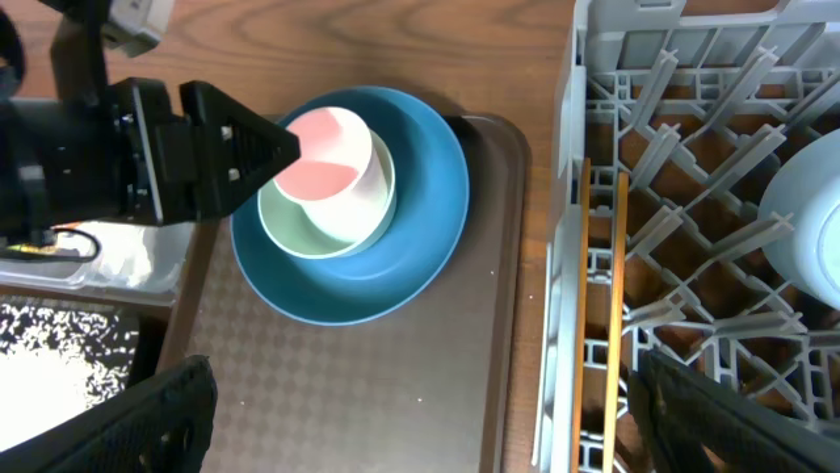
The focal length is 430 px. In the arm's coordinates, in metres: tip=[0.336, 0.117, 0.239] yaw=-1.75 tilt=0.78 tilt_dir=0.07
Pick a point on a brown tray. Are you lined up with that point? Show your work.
Brown tray: pixel (372, 396)
Where the gripper would land, going straight down: (493, 382)
Error right in the image ≈ -0.097 m
Error up in the image ≈ -0.010 m
Image right, in the arm's axes = (cos(yaw), sin(yaw)) = (cos(-1.75), sin(-1.75)) = (-0.178, -0.984)
Image up, in the arm's axes = (-sin(yaw), cos(yaw)) = (0.984, -0.178)
Move = error right × image right + error up × image up = -0.097 × (-0.178, -0.984) + (-0.010) × (0.984, -0.178) = (0.007, 0.097) m
New position = tip + move = (0.336, 0.117) + (0.007, 0.097) = (0.343, 0.214) m
Distance to move = √(0.007² + 0.097²) = 0.097 m
Lined up (within 0.02 m)? 0.097 ≥ 0.02, so no
